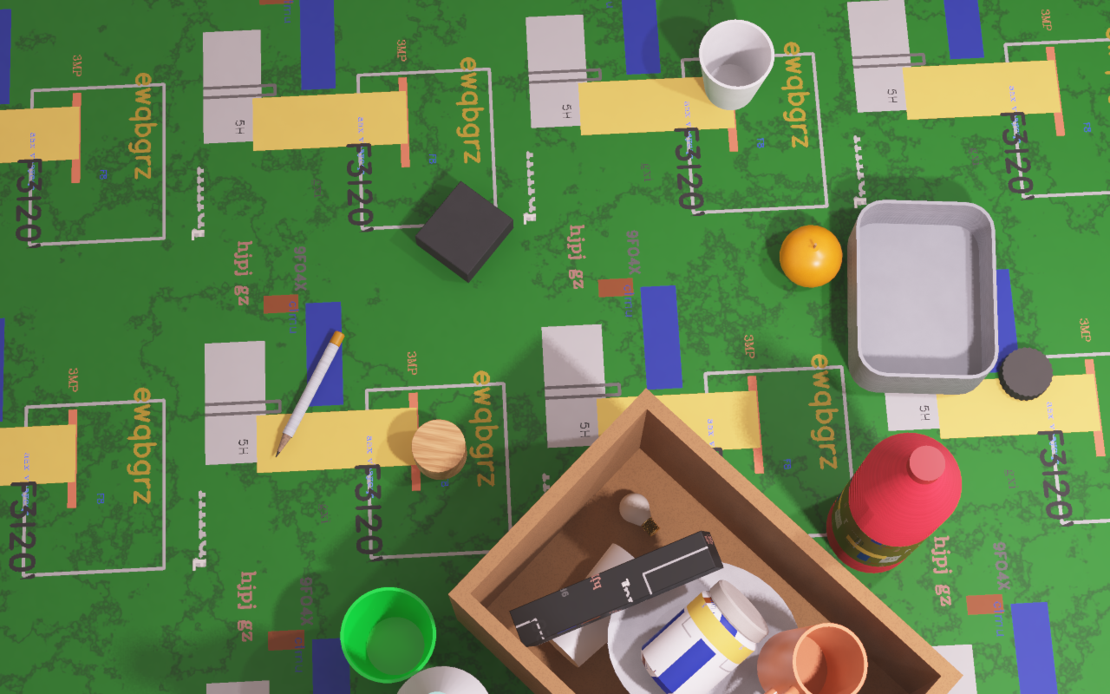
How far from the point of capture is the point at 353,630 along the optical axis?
6.206 feet

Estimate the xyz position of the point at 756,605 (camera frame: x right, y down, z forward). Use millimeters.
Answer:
(188, 242, 1877)

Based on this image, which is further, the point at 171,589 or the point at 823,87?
the point at 823,87

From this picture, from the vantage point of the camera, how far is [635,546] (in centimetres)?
196.9

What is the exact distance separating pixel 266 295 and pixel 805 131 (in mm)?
580

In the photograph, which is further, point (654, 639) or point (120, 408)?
point (120, 408)

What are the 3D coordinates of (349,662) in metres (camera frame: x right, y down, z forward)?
(-0.189, 0.290, 1.853)

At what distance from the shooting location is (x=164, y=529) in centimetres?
197.6

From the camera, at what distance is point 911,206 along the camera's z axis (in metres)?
2.003

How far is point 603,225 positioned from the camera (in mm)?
2059

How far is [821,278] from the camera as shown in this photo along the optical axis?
200.0cm

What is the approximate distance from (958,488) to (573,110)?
0.606 metres

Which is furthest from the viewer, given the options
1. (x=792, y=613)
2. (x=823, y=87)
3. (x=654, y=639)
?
(x=823, y=87)

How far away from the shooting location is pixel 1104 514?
77.97 inches

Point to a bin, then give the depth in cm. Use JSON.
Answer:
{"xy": [922, 297], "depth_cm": 203.6}

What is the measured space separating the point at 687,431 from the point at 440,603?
31.6 cm

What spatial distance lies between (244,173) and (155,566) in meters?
0.415

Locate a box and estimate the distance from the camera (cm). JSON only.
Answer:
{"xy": [464, 232], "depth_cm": 202.6}

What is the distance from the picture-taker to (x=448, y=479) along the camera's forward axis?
6.528 feet
